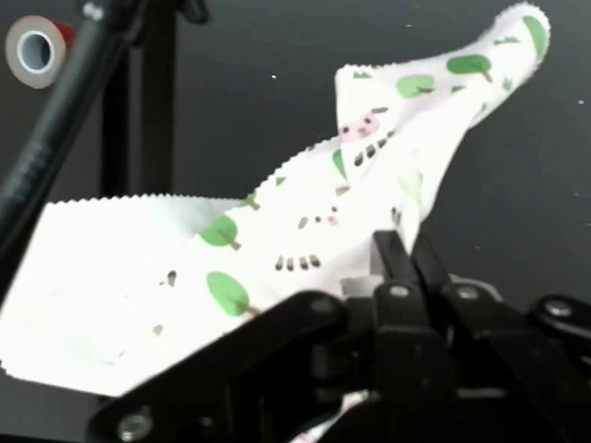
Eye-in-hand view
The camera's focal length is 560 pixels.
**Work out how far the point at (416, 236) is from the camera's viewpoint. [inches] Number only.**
6.4

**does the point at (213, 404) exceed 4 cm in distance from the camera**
yes

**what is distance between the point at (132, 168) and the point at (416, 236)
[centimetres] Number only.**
32.7

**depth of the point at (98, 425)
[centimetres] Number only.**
8.6

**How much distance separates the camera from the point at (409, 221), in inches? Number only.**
6.7

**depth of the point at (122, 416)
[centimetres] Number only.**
8.8

